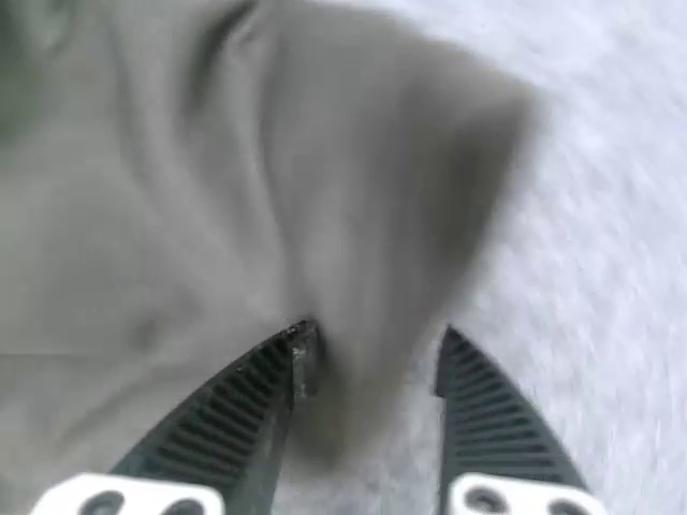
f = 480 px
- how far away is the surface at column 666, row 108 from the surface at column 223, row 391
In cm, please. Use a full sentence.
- Taking depth into account, the surface at column 223, row 391 and the surface at column 666, row 108 are 23.0 cm apart.
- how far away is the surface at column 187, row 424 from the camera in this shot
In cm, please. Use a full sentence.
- From the lens, the surface at column 187, row 424 is about 8.9 cm away.
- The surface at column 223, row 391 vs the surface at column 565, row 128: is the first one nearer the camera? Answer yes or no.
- Yes.
